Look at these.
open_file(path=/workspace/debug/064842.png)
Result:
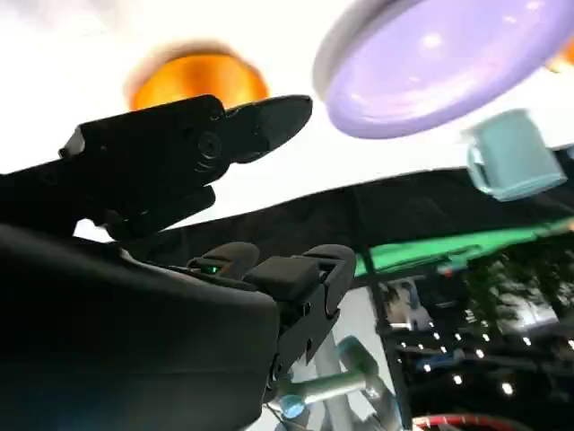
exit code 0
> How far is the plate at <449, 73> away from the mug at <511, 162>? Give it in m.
It's about 0.179 meters.
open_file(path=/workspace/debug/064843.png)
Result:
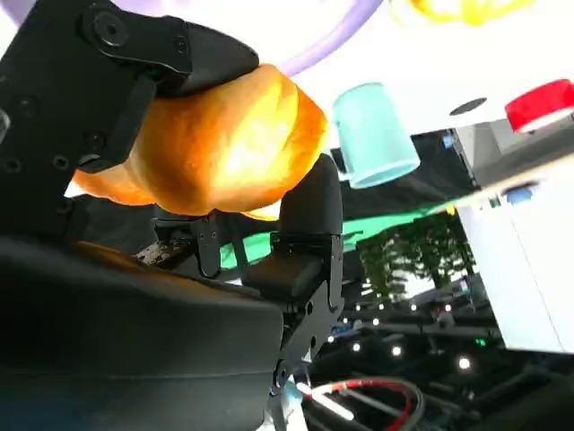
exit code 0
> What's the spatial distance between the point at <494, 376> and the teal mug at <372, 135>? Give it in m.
They're about 4.605 meters apart.
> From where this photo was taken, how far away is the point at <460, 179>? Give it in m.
It's about 1.030 meters away.
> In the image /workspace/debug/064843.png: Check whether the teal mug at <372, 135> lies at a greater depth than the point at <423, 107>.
No.
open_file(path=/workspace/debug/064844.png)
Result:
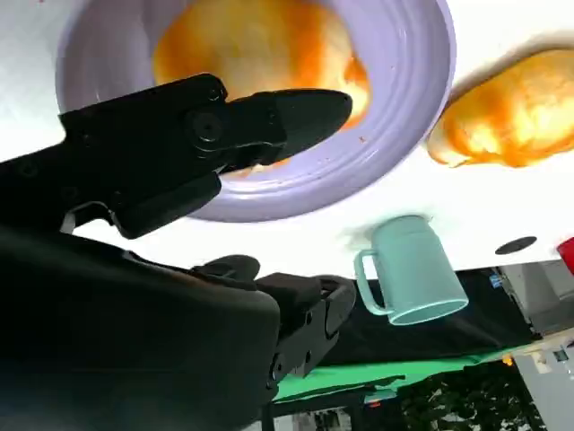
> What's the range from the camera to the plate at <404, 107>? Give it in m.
It's roughly 0.213 meters from the lens.
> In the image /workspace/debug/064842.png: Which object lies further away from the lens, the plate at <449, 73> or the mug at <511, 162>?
That would be the mug.
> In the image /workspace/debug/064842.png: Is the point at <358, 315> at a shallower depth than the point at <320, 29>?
No.
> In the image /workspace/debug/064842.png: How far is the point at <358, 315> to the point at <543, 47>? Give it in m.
Approximately 1.190 meters.
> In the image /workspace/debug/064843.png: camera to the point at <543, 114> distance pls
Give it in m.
Estimated at 0.537 meters.
